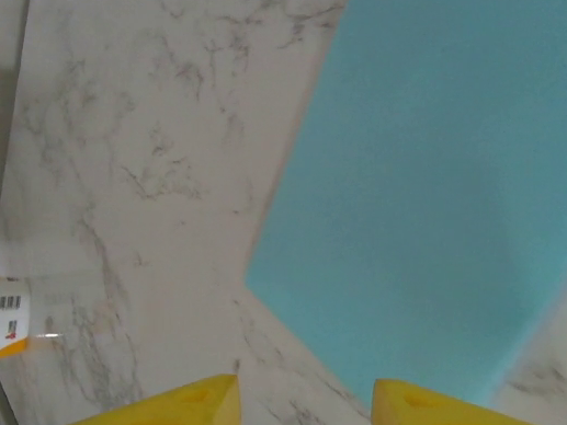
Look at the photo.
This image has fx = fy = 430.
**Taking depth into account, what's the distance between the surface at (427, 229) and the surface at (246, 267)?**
8.1 centimetres.

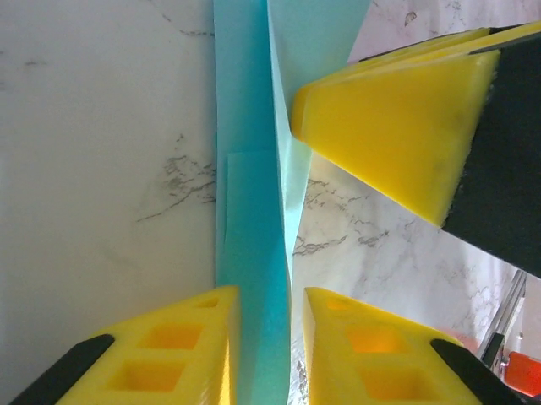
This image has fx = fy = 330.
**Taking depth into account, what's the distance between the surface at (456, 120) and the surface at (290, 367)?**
9.4 centimetres.

